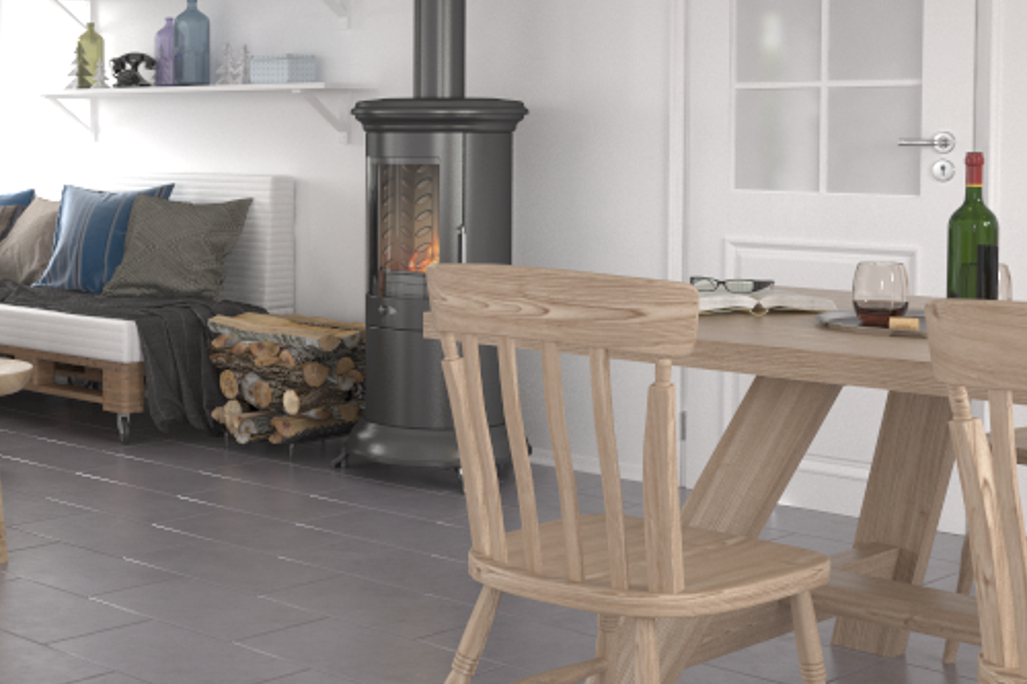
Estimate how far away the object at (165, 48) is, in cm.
703.7
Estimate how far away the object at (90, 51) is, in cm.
738.9
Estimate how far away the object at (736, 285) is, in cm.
346.3
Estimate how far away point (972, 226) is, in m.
3.040
